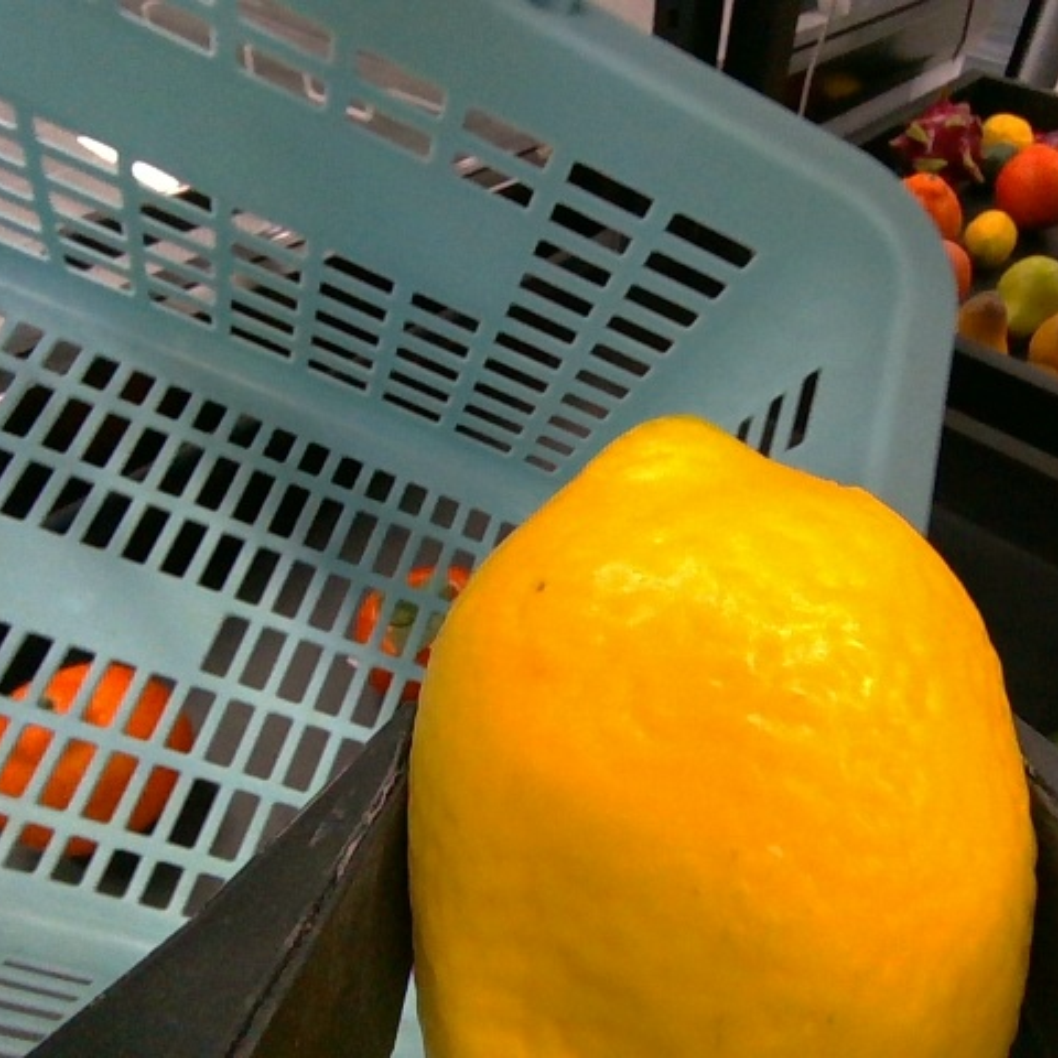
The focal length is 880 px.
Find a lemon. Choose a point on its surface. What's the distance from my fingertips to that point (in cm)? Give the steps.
Where the fingertips would meet: at (693, 737), depth ≈ 10.0 cm
Lemon: at (719, 810), depth ≈ 6.5 cm
Forward = object depth - fingertip depth = 6.5 - 10.0 = -3.5 cm
Right of the fingertips ≈ -0.1 cm
Down from the fingertips ≈ -0.2 cm
Distance = √(forward² + right² + down²) = √((-3.5)² + (-0.1)² + (-0.2)²) = 3.5 cm
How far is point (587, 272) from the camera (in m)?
0.284
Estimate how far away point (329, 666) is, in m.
0.327
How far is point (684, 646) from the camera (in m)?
0.068
